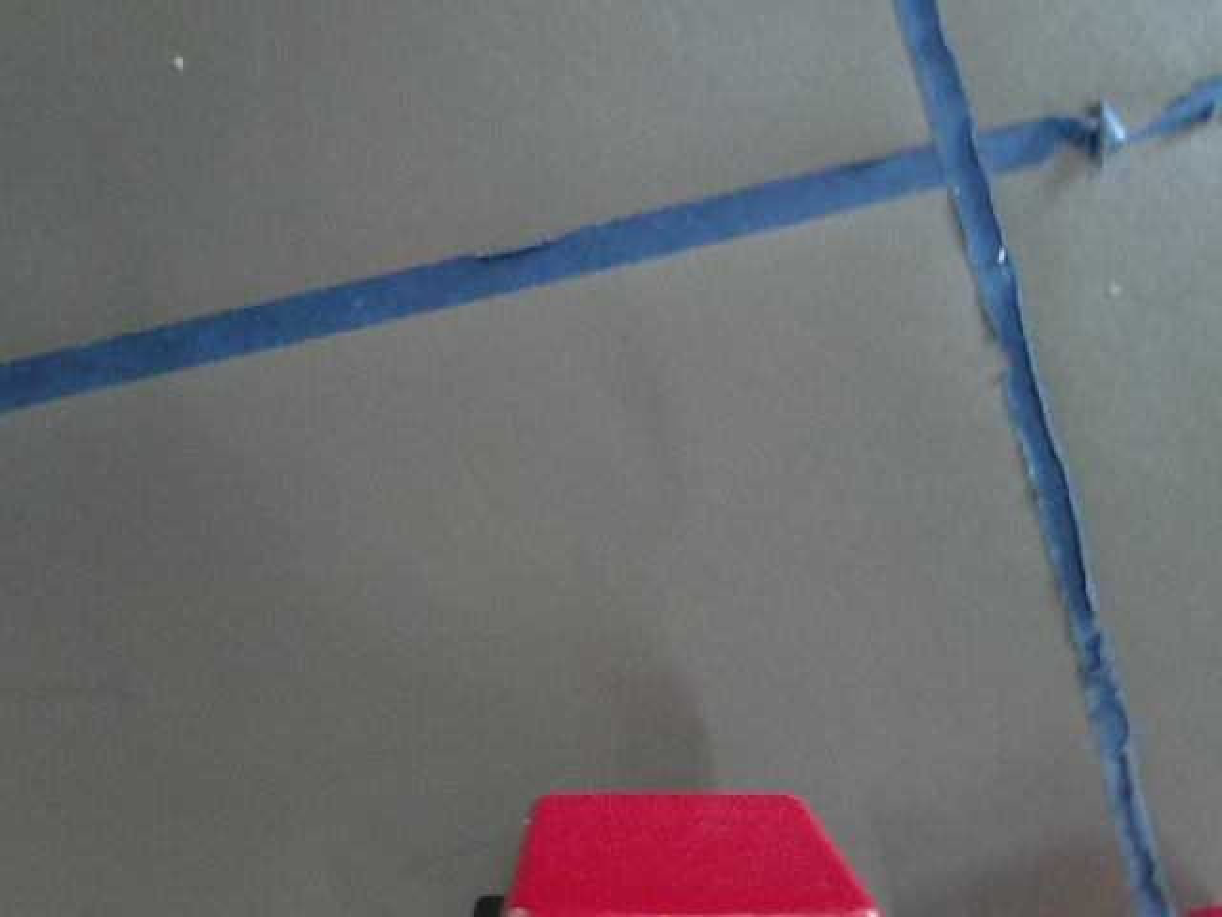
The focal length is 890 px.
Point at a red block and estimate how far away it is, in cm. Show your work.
Location: (604, 854)
Endpoints: (522, 854), (839, 854)
Size in pixels = 839 - 522 = 317 px
Real size ~ 4.9 cm
Depth = focal length * real size / size in pixels = 890 * 4.9 / 317 = 13.8 cm
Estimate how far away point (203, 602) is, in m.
0.183
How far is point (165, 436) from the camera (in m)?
0.185
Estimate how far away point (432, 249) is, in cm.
19.0
